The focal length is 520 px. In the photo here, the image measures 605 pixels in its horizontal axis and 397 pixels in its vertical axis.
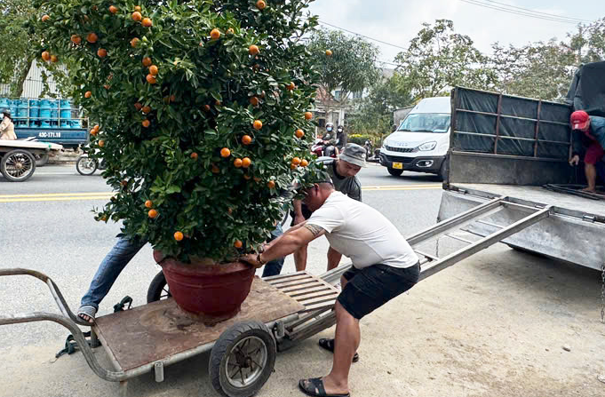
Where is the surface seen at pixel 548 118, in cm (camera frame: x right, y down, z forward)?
(334, -115, 781)

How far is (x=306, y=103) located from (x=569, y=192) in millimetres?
5493

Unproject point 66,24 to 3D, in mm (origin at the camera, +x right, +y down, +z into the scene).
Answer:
(-1250, -923, 2532)

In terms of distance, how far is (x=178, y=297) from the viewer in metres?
3.22

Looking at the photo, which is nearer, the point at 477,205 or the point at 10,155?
the point at 477,205

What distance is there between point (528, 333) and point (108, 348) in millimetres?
3490

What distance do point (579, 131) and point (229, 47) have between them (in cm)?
677

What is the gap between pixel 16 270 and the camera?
280 cm

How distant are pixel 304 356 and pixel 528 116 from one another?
5.25 meters

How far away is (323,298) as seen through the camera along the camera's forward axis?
3.95 metres

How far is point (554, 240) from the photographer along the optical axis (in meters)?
5.62

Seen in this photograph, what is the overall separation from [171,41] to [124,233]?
130 centimetres

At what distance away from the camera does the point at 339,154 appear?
4702 millimetres

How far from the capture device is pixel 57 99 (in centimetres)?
1301

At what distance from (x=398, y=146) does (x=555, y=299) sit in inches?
384

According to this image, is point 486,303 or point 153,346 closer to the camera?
point 153,346

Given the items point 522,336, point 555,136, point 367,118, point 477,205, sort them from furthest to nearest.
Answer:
point 367,118
point 555,136
point 477,205
point 522,336

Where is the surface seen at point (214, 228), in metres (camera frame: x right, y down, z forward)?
(-0.53, 0.17, 3.01)

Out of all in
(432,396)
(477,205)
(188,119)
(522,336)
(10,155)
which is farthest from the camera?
(10,155)

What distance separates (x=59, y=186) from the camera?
964 centimetres

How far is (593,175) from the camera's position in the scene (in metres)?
7.80

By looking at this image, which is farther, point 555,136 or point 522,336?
point 555,136

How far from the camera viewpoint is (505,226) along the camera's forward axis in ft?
18.6
